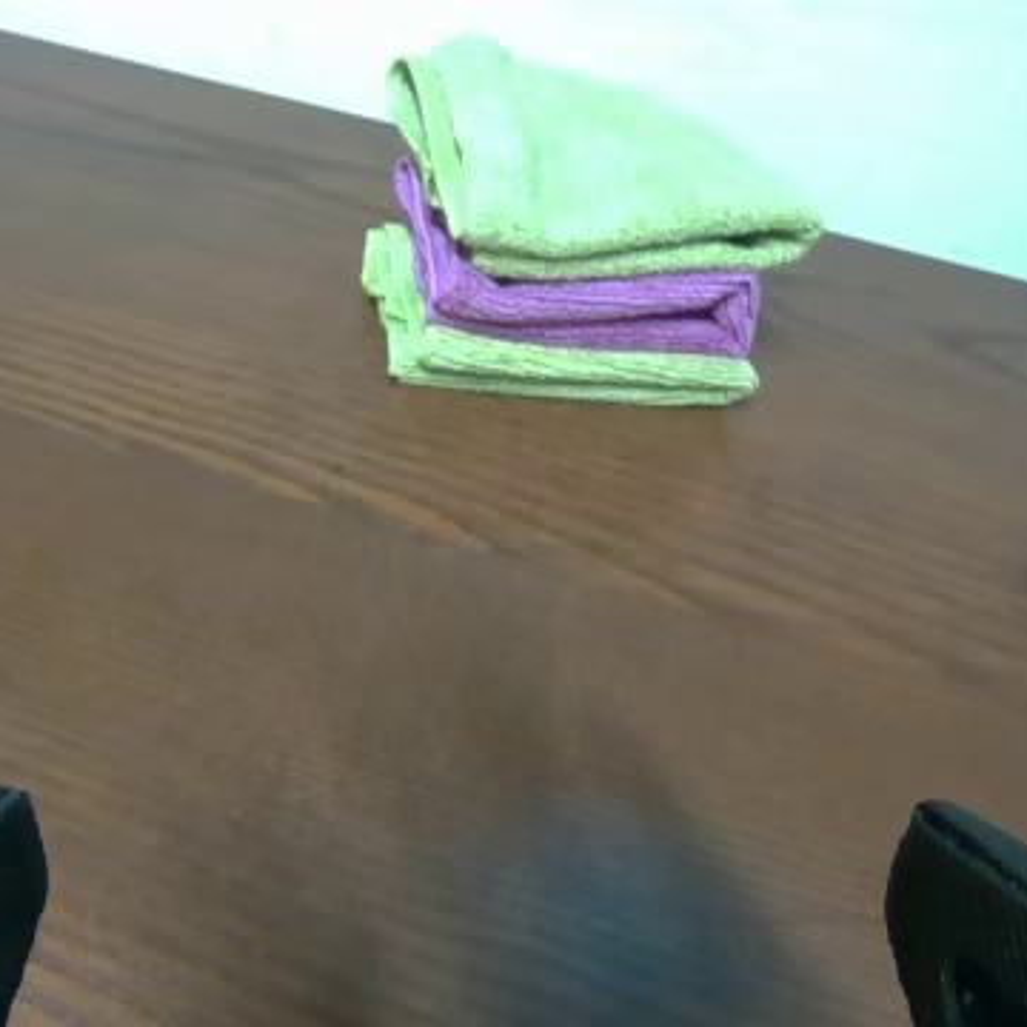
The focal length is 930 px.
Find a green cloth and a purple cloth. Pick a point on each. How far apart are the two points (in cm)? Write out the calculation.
Green cloth: pixel (589, 186), depth ~ 35.1 cm
Purple cloth: pixel (686, 312), depth ~ 38.0 cm
Difference across the image ~ 6.0 cm
Depth difference = 38.0 - 35.1 = 2.9 cm
Distance = sqrt(difference across the image**2 + depth difference**2) = sqrt(6.0**2 + 2.9**2) = 6.7 cm
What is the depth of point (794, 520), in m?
0.362
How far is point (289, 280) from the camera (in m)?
0.435
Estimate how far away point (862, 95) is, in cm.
53.1
